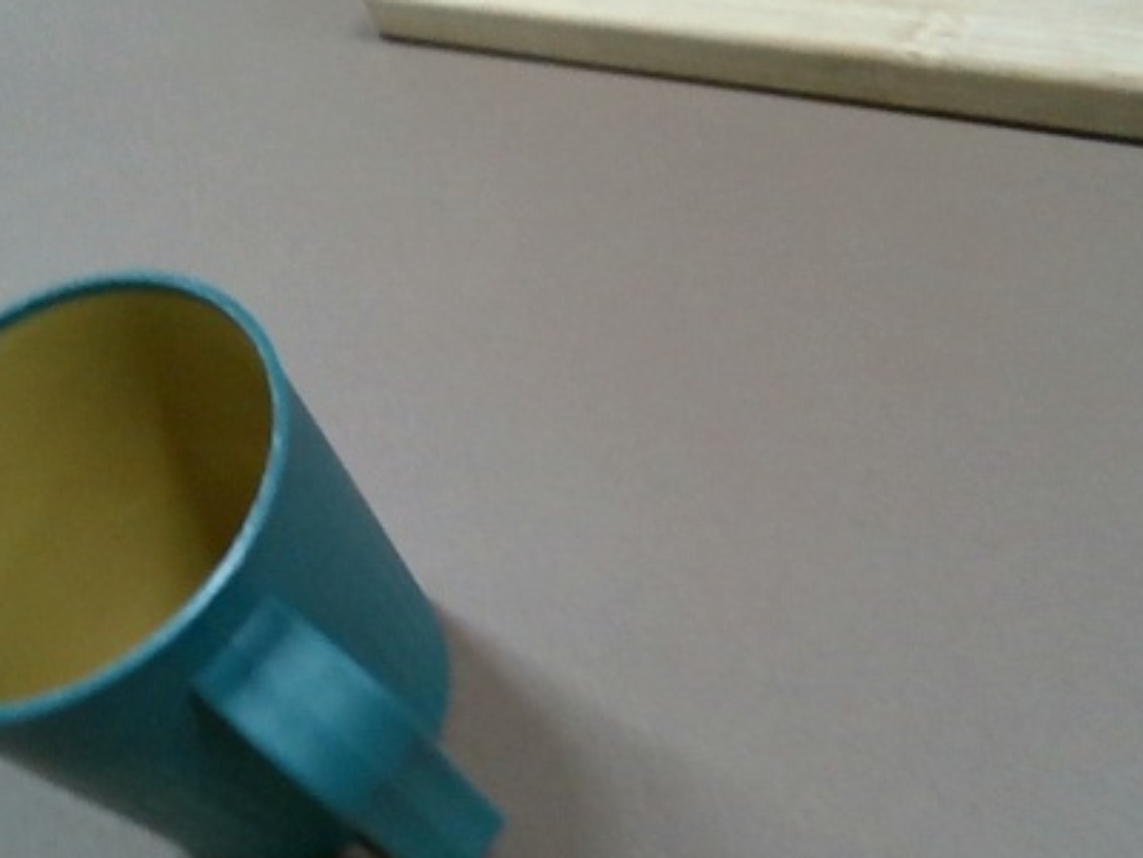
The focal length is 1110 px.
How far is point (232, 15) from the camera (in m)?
0.405
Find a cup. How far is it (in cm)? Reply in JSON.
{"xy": [109, 574], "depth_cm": 22.8}
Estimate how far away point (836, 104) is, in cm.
30.9
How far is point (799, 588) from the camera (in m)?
0.236
